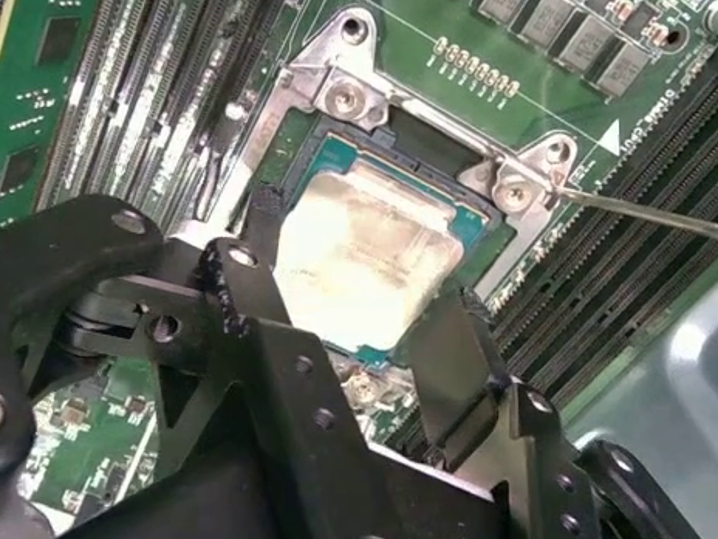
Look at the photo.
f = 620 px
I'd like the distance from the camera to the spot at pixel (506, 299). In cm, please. approximately 17.2 centimeters
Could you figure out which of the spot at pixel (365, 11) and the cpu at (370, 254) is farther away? the cpu at (370, 254)
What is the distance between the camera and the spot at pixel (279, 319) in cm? approximately 9.9 centimeters
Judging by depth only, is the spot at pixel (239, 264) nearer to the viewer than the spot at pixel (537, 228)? yes
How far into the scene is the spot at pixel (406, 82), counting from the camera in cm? approximately 14.1 centimeters
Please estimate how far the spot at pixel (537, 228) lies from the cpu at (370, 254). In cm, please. approximately 4.3 centimeters
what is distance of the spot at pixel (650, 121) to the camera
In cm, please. approximately 14.8 centimeters
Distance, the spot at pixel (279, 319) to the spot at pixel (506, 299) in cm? approximately 9.0 centimeters
